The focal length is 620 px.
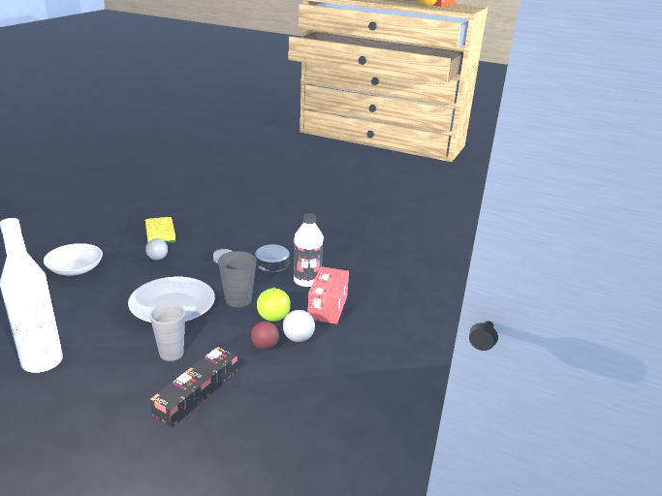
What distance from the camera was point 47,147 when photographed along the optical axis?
7.170 ft

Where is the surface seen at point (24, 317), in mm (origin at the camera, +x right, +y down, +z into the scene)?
(-550, 124, 1107)

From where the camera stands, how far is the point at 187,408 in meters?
1.087

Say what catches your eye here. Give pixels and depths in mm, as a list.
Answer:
- bottle (28, 304): 1098 mm
- ball (299, 325): 1252 mm
- can (272, 258): 1520 mm
- box (193, 387): 1097 mm

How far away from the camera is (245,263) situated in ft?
4.616

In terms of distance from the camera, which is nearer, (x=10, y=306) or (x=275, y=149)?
(x=10, y=306)

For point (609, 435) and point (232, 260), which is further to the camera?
point (232, 260)

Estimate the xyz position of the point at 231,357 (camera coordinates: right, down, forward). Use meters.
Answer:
(-0.189, 0.209, 1.173)

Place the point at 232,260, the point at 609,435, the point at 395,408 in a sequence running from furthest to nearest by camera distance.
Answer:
the point at 232,260
the point at 395,408
the point at 609,435

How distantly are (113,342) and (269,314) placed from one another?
323 mm

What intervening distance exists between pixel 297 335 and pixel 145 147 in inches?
49.74

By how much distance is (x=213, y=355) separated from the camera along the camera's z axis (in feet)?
3.863

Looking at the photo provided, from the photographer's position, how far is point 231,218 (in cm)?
177.4

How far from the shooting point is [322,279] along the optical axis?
137.7cm

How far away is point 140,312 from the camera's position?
1.331m

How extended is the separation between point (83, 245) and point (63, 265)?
7.3 centimetres

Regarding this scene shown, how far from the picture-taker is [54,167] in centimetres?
203.8

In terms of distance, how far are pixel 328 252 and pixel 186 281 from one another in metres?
0.385
